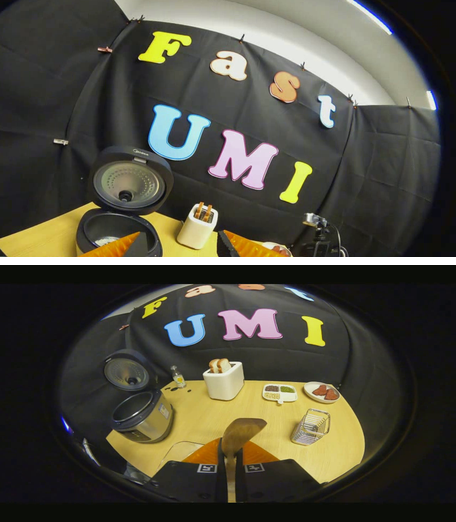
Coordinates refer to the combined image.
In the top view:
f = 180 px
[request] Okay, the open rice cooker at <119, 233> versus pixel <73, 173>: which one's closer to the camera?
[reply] the open rice cooker at <119, 233>
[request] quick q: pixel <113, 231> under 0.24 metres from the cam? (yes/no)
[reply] no
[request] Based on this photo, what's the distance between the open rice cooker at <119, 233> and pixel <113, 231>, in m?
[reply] 0.020 metres
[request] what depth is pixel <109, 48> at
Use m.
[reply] 0.942 metres
